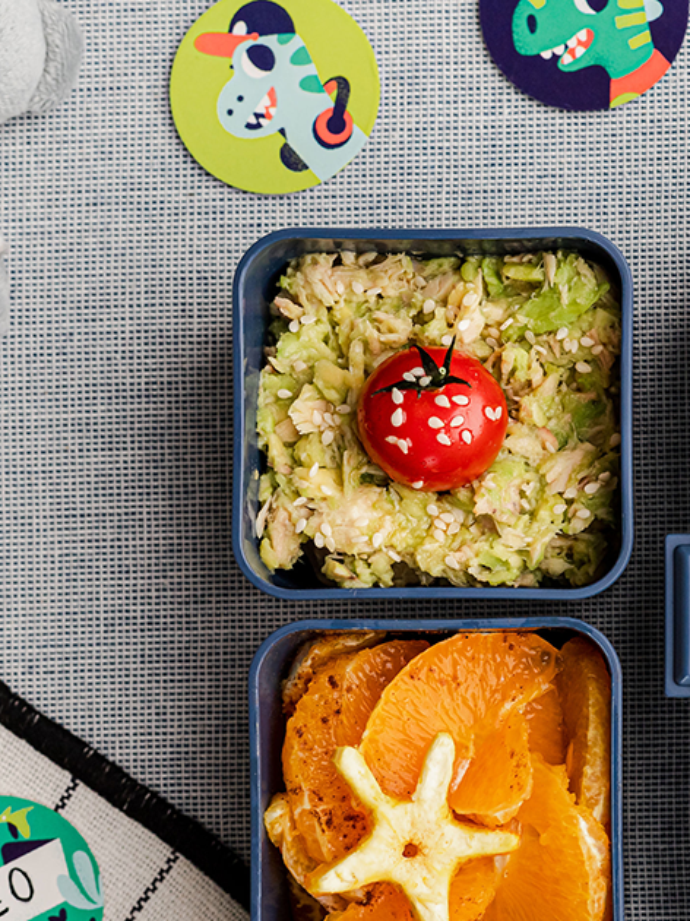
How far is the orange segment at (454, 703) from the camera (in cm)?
46.4
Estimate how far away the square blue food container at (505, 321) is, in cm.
47.3
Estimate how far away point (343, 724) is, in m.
0.467
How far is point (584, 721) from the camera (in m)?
0.476
